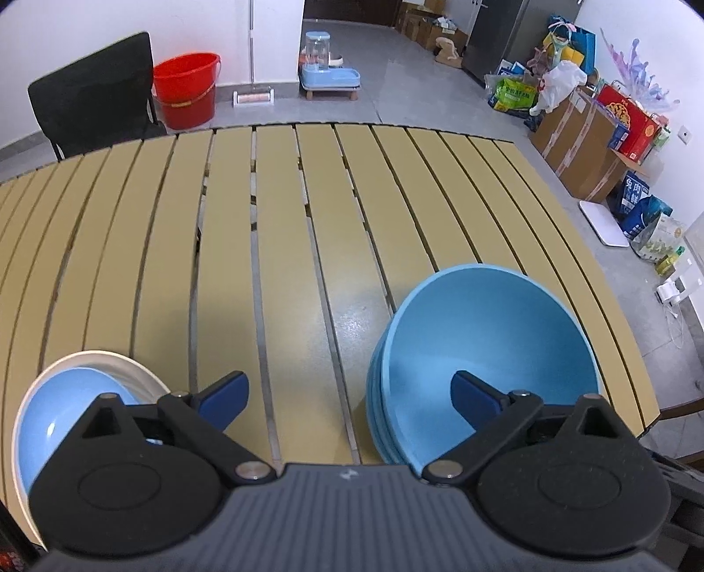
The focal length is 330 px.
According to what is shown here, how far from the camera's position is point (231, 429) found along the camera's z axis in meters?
0.22

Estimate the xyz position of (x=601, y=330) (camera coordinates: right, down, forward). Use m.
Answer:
(0.307, 0.043, 0.326)

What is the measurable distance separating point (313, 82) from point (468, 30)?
7.223 feet

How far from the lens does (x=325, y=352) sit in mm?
263

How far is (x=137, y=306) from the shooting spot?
0.26 meters

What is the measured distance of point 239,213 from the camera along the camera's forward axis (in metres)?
0.33

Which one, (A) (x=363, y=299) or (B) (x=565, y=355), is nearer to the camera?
(B) (x=565, y=355)

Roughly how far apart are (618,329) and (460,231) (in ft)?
0.85

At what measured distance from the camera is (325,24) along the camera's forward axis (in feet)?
8.31

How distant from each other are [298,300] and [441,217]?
0.20 metres

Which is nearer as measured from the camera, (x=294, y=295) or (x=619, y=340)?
(x=294, y=295)

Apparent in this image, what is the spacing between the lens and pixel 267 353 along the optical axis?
0.838 feet

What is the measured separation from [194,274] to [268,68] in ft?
4.82

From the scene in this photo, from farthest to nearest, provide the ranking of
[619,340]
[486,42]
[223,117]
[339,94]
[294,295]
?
[486,42] > [339,94] > [223,117] > [619,340] > [294,295]

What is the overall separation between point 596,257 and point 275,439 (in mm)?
1542

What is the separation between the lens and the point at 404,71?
191.8 centimetres

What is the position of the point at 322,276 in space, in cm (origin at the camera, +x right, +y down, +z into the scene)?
(-3.1, -1.8, 30.5)

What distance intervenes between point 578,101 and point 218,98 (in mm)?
1841

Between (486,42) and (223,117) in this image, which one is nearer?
(223,117)

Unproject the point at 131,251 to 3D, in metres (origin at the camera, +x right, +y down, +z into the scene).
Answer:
(-0.233, -0.046, 0.282)

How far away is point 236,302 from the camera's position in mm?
274

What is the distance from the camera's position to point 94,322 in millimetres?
237

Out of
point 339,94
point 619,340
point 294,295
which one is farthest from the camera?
point 339,94
